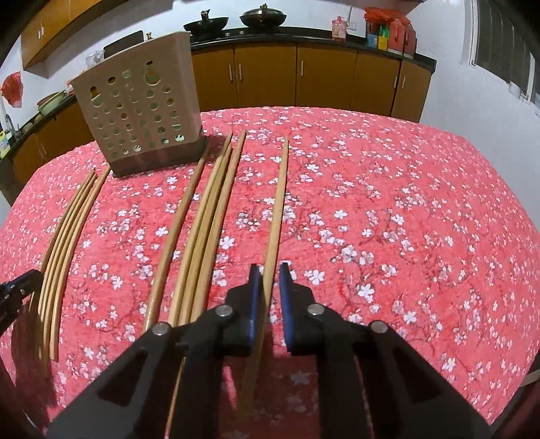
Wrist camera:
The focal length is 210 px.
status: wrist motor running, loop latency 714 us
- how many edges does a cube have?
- 12 edges
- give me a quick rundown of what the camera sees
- A red tablecloth with small white flowers covers a table, with several thin wooden sticks laid out on it and a perforated holder near the back left. Dark gripper parts show at the bottom and left edges. Behind the table is a kitchen counter with wooden cabinets and pans on top.
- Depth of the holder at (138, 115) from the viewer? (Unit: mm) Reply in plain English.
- Looks like 159mm.
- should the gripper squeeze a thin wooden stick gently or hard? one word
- Gently
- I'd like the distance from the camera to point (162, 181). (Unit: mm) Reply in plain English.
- It's roughly 196mm from the lens.
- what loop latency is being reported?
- The reported loop latency is 714 us.
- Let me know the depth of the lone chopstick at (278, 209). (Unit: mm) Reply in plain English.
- The depth is 165mm.
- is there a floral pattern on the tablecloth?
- Yes, small white flowers.
